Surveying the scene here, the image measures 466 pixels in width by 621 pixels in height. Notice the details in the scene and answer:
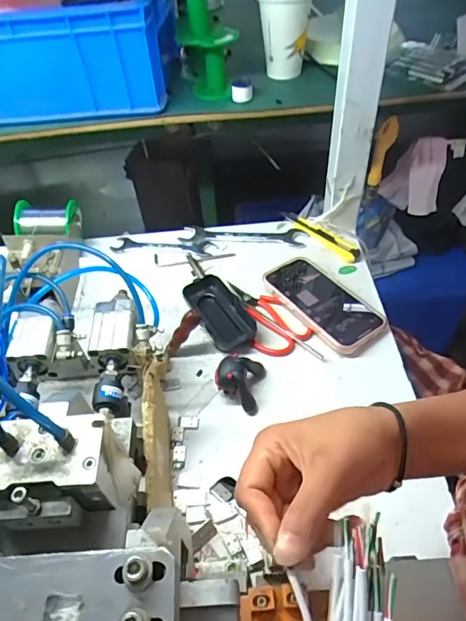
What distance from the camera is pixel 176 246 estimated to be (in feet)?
2.109

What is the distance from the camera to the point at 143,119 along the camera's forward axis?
0.603 meters

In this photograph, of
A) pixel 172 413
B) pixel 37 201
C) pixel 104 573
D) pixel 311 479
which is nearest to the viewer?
pixel 104 573

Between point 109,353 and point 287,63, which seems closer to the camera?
point 109,353

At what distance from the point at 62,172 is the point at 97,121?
1.483 m

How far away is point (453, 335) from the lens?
115.0cm

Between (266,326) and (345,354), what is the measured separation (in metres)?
0.098

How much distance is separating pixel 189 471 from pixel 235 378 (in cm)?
10.0

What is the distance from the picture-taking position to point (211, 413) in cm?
46.9

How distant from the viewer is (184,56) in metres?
0.737

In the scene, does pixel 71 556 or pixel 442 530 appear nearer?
pixel 71 556

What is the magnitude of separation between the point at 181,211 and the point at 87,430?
157.2 cm

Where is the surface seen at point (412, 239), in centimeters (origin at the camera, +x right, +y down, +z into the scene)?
(41.8, -16.5, 106.3)

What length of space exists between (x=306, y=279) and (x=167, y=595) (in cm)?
43.3

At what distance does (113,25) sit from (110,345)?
0.378m

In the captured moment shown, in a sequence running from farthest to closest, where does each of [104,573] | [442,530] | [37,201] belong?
[37,201], [442,530], [104,573]

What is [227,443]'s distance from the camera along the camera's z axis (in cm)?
44.8

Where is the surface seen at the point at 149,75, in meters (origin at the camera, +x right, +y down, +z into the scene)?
(-0.106, -0.299, 0.576)

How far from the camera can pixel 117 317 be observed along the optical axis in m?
0.423

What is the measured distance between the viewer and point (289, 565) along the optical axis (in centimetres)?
22.1

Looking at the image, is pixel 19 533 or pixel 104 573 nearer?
pixel 104 573

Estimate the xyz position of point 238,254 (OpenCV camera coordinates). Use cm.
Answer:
(0.8, -7.8, 63.0)

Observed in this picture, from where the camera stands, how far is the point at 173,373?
0.504 m
